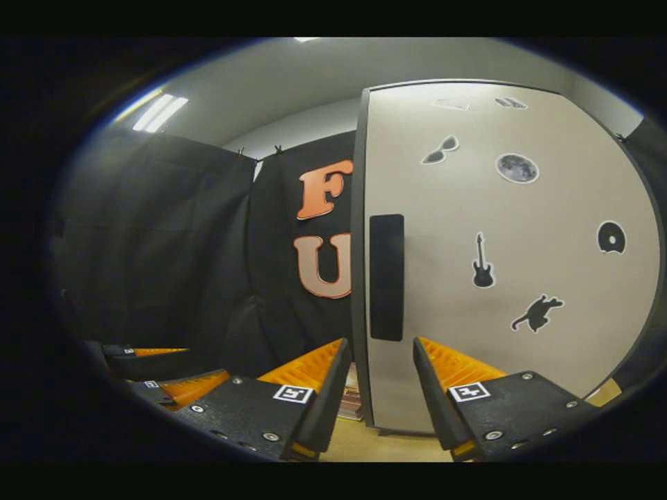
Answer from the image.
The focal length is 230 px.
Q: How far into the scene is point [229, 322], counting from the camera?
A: 98.8 cm
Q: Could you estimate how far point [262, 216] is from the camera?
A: 89.8 cm
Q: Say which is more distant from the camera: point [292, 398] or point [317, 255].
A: point [317, 255]
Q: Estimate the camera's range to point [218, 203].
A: 97.4 cm
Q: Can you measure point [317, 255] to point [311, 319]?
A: 28.2 cm
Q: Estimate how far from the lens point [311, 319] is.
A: 81.8 cm
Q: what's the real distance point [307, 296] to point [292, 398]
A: 77.7 cm
